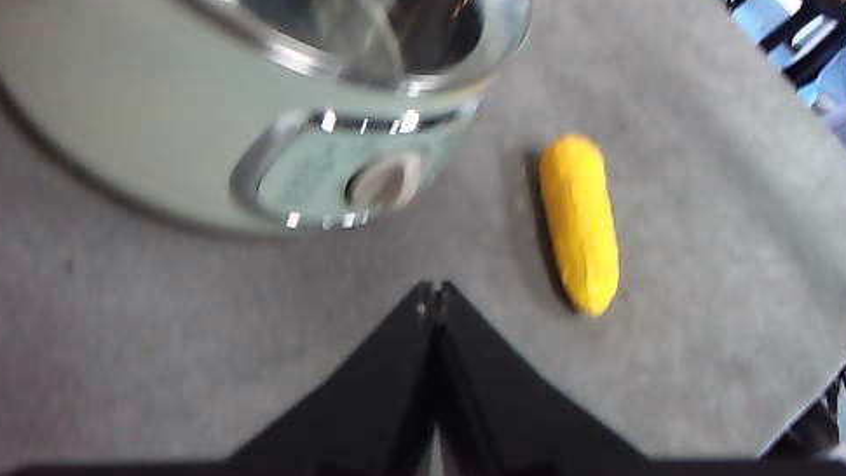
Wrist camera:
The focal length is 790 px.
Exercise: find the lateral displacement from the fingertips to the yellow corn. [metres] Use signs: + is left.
-0.094
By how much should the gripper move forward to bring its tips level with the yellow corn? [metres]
0.381
